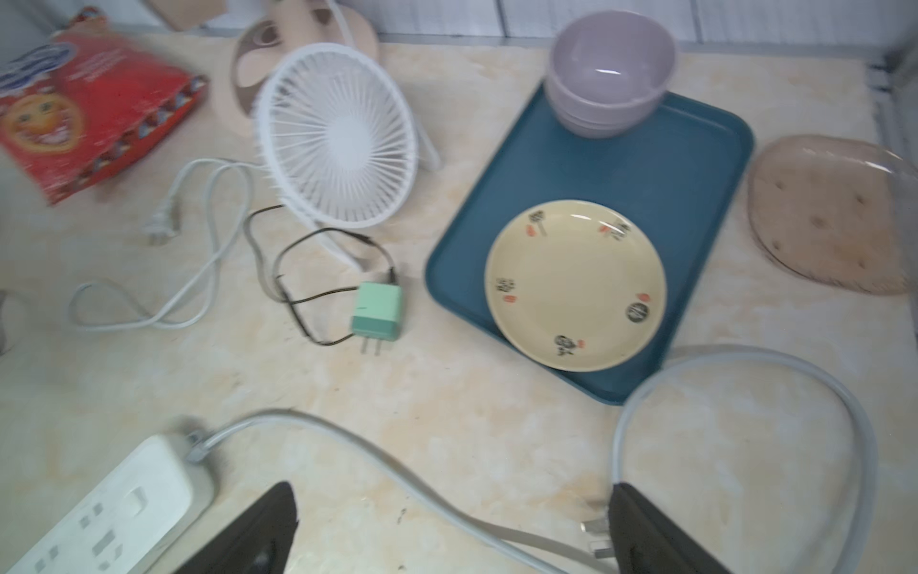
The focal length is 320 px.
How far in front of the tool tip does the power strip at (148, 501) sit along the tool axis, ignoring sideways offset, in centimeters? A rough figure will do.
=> around 10cm
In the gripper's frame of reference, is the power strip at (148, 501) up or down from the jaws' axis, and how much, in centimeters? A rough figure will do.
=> down: 16cm
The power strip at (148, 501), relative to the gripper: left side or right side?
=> left
